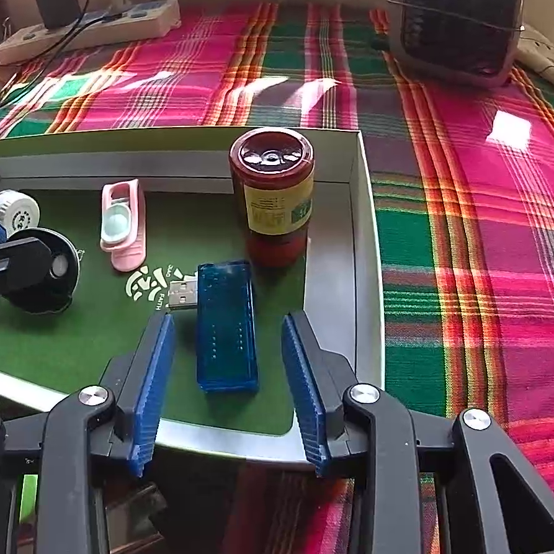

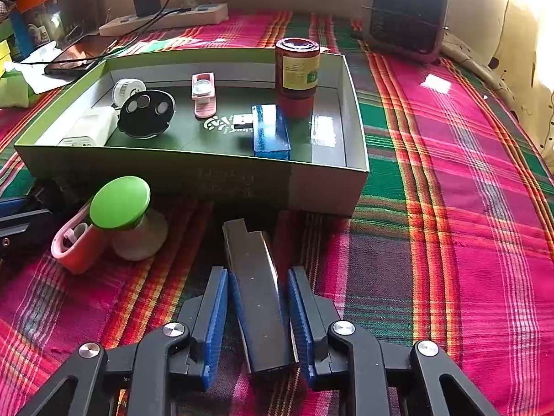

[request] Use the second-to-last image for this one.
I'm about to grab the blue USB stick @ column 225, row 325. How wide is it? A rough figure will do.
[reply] 0.02 m.
